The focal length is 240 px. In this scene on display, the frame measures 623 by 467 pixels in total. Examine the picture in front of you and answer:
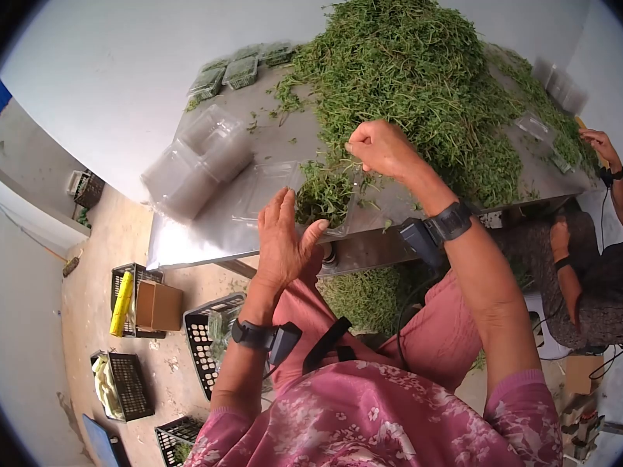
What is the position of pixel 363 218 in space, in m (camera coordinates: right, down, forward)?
(0.089, -0.027, 0.407)

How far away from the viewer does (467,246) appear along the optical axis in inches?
9.50

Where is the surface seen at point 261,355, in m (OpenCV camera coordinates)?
(-0.077, 0.181, 0.319)

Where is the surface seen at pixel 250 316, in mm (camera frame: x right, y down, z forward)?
(-87, 116, 316)

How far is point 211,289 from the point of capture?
1281mm

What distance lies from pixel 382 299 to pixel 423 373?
71.4cm

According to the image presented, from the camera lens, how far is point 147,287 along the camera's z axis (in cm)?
110.3

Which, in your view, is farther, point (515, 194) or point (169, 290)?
point (169, 290)

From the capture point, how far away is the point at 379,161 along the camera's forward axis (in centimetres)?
27.3

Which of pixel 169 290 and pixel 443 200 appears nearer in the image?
pixel 443 200

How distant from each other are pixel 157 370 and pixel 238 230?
1513 millimetres

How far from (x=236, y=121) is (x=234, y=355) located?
1.331 ft

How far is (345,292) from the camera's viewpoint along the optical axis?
44.28 inches

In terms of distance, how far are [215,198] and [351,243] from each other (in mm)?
667

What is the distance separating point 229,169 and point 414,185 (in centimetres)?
36.6

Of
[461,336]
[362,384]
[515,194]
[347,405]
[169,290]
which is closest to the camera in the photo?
[347,405]

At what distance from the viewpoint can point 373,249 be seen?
3.344 feet

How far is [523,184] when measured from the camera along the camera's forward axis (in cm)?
37.1

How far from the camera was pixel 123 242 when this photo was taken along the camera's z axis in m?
1.68

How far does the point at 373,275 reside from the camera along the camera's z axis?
111.1 cm

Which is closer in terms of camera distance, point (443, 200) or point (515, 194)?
point (443, 200)

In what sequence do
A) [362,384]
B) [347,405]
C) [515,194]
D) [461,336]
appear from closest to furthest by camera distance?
[347,405] < [362,384] < [461,336] < [515,194]

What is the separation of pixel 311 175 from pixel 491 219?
1053mm
